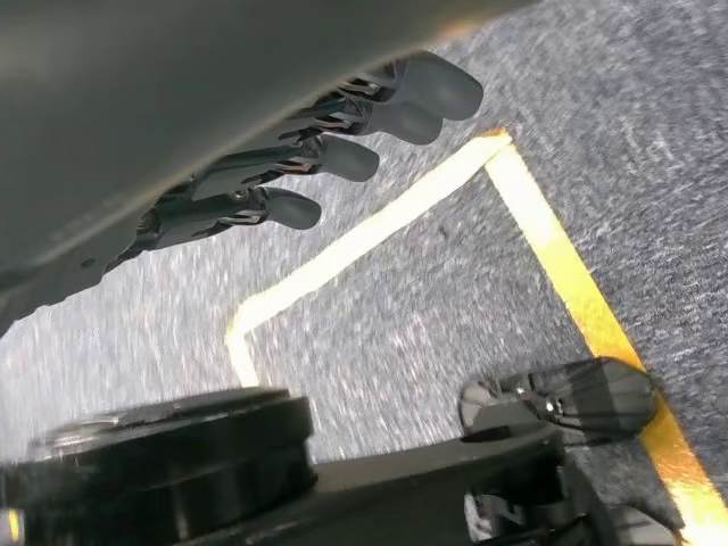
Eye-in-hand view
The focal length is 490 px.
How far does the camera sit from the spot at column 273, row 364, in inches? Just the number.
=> 26.5
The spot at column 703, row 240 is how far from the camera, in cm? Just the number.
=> 43.5
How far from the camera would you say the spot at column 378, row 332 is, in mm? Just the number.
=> 595
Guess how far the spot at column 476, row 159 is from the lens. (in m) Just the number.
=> 0.542
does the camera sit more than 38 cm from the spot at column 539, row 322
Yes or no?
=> yes
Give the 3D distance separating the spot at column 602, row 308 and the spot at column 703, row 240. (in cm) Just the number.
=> 10.4
